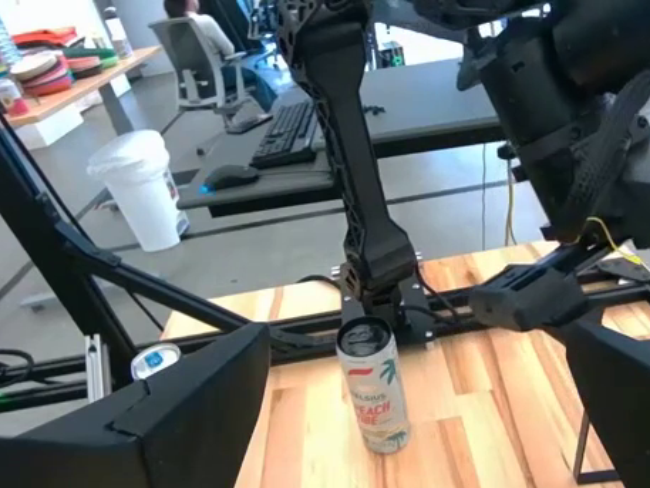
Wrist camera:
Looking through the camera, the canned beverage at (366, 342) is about 17.1 in away.
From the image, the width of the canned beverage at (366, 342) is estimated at 2.0 in.
